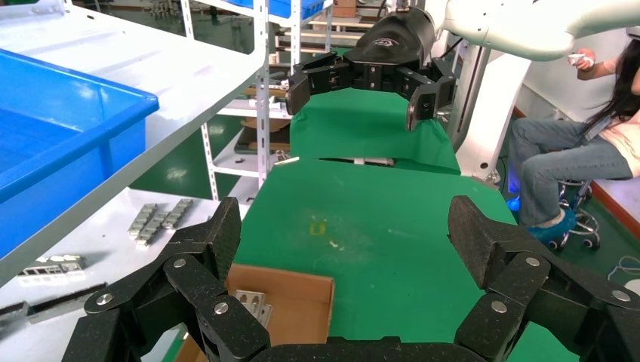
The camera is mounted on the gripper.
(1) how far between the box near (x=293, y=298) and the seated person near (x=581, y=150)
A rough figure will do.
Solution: 1710 millimeters
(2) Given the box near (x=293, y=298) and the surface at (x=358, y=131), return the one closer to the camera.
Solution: The box near (x=293, y=298)
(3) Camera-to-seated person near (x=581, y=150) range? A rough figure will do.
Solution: 1580 millimeters
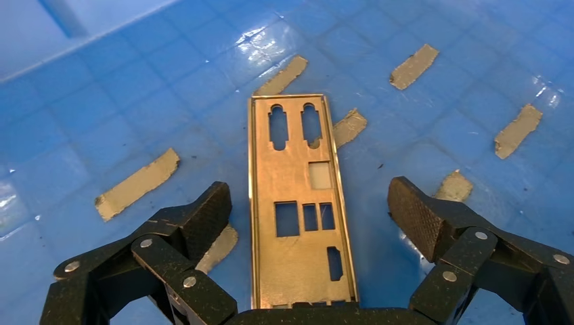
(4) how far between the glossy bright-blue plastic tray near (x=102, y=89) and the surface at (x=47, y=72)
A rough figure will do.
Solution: 55 millimeters
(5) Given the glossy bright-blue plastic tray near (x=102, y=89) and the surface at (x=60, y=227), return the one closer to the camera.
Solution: The surface at (x=60, y=227)
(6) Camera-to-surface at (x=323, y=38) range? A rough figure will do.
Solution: 258 millimeters
